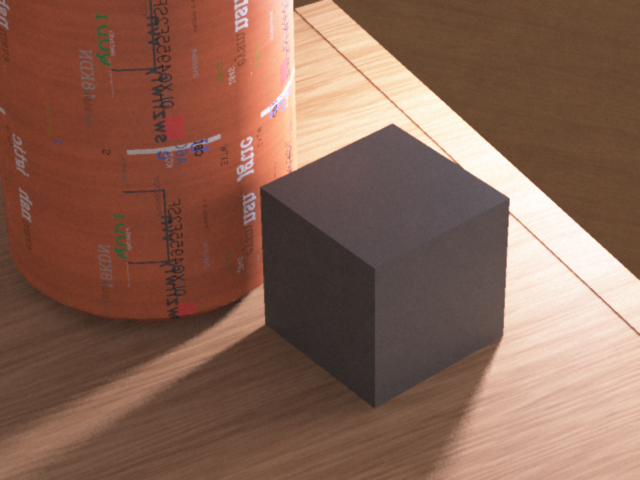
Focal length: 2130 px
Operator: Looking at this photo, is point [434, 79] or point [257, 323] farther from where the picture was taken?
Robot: point [434, 79]
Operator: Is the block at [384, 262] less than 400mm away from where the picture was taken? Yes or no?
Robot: no
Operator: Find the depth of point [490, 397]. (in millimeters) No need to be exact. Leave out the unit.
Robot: 599
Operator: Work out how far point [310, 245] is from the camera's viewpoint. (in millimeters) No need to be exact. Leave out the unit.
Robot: 588
